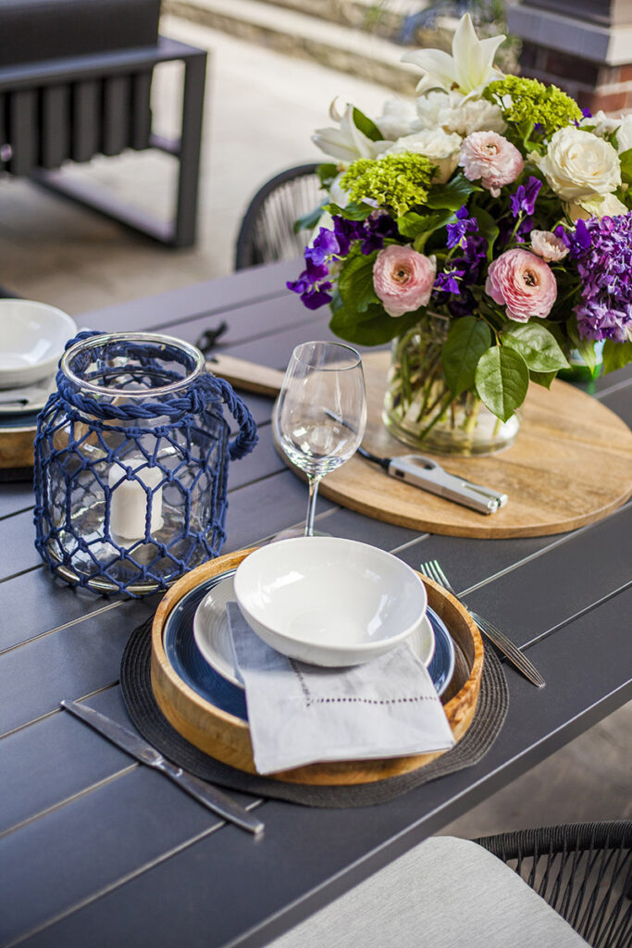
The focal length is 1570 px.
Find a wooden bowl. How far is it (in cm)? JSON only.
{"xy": [236, 732], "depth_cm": 143.9}
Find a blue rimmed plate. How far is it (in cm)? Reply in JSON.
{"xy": [234, 693], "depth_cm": 150.4}
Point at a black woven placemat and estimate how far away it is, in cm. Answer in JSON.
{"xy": [303, 792], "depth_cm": 144.0}
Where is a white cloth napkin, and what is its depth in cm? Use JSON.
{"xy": [334, 704], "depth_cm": 145.8}
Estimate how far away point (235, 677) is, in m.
1.51
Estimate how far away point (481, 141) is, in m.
1.76
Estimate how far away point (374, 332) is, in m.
1.90
